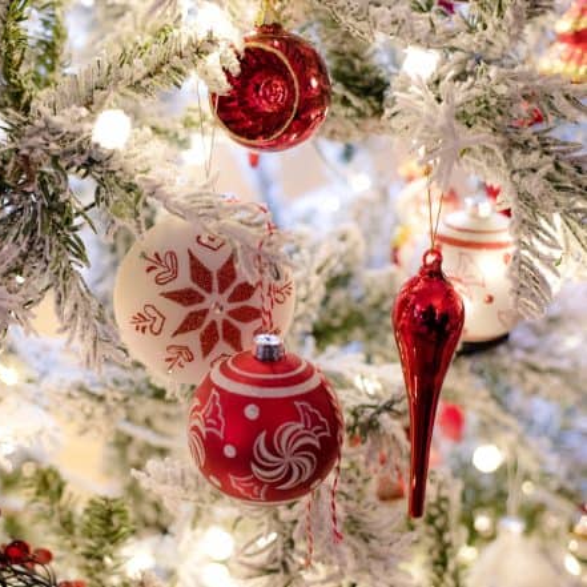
Relative to the camera, the red glitter snowflake ornament at (192, 302) sits at a depth of 32.7 in.
The red glitter snowflake ornament at (192, 302) is roughly 3.8 in across.
In reality, the red ornament with white dot at (265, 425) is 3.1 in wide.
In this image, the depth of the red ornament at (426, 358) is roughly 31.3 in.
